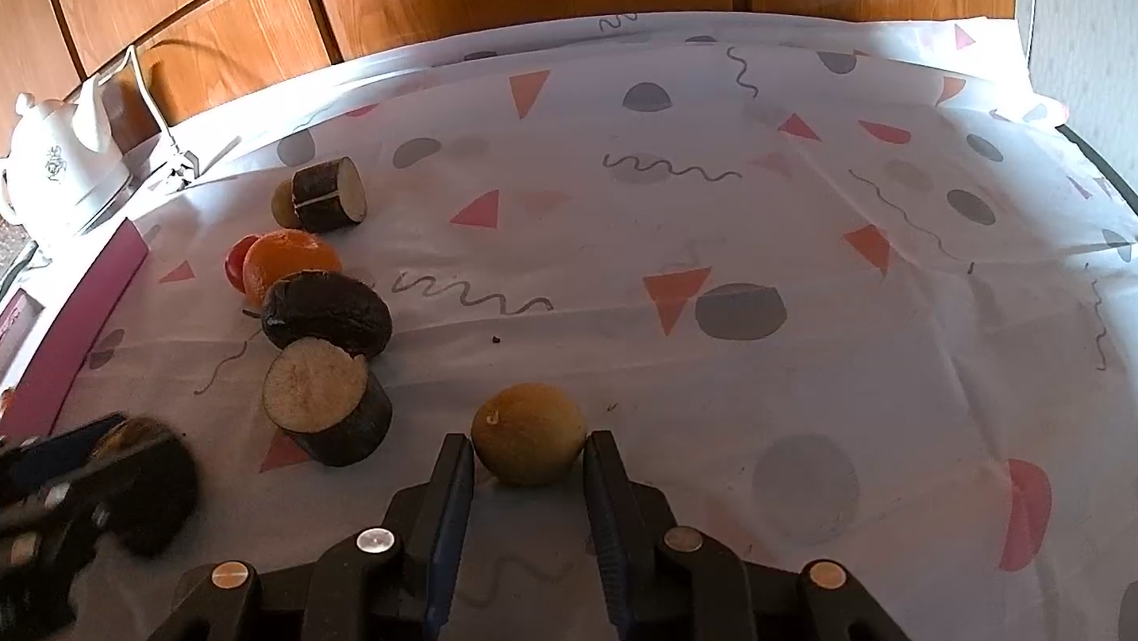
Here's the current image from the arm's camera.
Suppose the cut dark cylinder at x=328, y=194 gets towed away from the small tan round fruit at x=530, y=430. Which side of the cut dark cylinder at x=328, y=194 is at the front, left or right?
left
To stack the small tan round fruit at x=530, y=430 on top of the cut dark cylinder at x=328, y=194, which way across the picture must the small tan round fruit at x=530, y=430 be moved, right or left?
left
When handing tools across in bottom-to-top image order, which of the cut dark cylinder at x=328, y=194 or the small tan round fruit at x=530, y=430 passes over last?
the cut dark cylinder
